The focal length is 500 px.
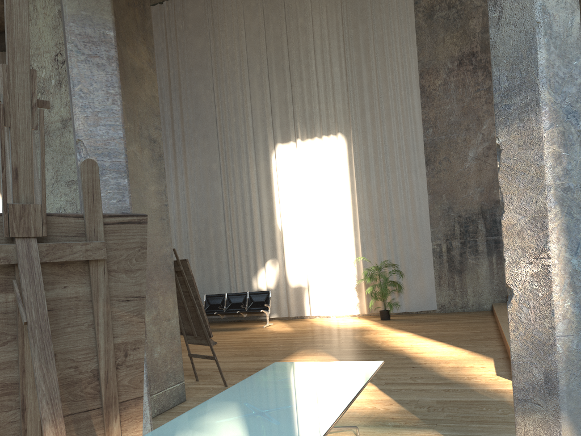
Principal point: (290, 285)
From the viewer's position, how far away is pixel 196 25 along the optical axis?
13040 millimetres

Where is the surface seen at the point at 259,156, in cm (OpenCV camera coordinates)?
(-78, -327, 1264)

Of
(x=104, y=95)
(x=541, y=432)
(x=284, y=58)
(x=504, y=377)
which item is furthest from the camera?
(x=284, y=58)

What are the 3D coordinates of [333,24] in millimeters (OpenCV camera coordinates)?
(1028, -6184, 11806)

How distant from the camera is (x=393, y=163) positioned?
11531 millimetres

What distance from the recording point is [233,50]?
12.7 m

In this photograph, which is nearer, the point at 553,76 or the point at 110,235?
the point at 110,235

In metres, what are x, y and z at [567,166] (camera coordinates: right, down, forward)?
(1.39, -0.60, 2.51)

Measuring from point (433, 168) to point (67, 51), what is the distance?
9.42 meters

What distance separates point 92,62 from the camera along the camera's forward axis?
11.2 ft

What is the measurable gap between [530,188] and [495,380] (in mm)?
3138

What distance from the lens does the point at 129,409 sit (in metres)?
1.53

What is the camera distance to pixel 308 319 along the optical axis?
12.4 meters

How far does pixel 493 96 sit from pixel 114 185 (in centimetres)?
248

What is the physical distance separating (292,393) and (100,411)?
5.97 ft

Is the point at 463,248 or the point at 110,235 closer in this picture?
the point at 110,235

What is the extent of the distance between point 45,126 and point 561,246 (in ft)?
13.8

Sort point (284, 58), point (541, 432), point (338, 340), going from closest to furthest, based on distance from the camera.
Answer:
point (541, 432) → point (338, 340) → point (284, 58)

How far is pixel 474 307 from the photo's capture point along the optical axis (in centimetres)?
1129

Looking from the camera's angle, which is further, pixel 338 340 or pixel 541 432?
pixel 338 340

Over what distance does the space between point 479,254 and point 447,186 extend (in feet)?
5.59

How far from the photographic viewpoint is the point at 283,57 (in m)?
12.3

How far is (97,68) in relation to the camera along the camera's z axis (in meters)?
3.43
